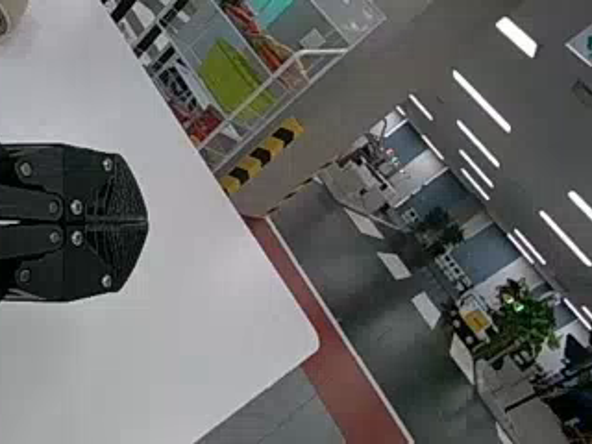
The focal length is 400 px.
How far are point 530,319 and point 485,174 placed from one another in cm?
284.3

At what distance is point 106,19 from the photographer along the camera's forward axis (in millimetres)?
829

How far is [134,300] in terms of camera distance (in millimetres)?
392

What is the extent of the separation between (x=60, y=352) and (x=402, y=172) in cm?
747.7

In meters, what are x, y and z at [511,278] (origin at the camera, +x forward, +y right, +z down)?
(7.909, 4.171, 1.093)

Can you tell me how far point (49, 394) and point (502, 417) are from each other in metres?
6.979

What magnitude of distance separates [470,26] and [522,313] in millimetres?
6684

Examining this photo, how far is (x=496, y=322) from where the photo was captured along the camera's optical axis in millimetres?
7856

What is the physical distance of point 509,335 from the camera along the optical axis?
25.073 feet

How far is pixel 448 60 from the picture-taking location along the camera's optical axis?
112.16 inches

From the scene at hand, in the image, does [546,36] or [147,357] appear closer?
[147,357]

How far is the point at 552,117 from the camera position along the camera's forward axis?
4575 mm

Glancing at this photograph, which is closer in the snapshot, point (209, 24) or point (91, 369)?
point (91, 369)

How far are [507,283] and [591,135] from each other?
14.727 ft

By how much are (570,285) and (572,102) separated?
16.848ft

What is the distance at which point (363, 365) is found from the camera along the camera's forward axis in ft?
10.363

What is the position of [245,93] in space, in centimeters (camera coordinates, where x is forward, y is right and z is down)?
(177.7, -22.8, -57.3)

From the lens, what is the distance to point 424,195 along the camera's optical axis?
783.0 cm

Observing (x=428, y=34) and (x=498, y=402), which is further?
(x=498, y=402)

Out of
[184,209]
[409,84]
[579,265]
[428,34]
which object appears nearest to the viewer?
[184,209]

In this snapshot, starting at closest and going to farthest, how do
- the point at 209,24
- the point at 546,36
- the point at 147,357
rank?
the point at 147,357
the point at 209,24
the point at 546,36

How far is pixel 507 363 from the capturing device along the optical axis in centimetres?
790.2

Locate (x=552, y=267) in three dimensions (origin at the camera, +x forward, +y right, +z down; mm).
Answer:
(7751, 4854, 859)
